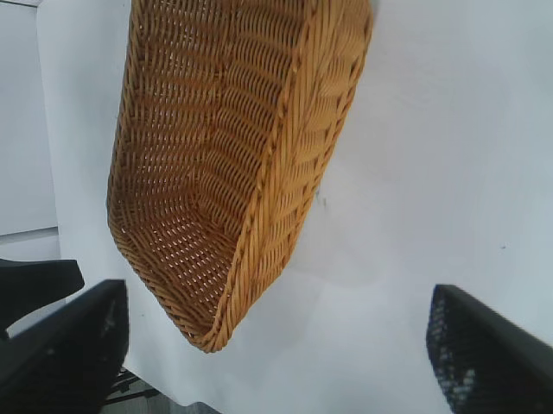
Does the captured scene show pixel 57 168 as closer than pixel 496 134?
No

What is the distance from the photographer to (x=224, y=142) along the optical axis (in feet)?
1.25

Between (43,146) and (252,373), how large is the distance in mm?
488

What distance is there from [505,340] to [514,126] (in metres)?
0.17

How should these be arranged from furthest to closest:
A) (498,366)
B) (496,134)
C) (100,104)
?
(100,104) → (496,134) → (498,366)

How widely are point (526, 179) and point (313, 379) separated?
0.705ft

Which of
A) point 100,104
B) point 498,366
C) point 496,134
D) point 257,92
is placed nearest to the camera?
point 498,366

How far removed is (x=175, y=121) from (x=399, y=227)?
0.20 m

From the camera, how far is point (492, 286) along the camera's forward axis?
0.25 m

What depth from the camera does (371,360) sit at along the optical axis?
0.31 metres

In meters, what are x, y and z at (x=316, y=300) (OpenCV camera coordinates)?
(0.028, 0.078, 0.335)

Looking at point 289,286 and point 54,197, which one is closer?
point 289,286

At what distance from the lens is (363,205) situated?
29.8 centimetres

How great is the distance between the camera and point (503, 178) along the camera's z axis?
23.8 cm

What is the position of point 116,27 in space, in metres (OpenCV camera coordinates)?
(-0.180, -0.188, 0.494)

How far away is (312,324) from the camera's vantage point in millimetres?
340

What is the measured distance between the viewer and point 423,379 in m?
0.28

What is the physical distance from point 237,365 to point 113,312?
0.33 m

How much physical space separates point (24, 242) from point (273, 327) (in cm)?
48.7

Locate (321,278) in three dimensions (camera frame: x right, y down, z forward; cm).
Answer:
(3.2, 6.0, 32.8)

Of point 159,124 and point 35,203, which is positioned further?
point 35,203

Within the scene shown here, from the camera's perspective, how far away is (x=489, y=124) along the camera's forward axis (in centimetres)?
24.0

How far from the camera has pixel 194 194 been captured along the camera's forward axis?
1.354 feet
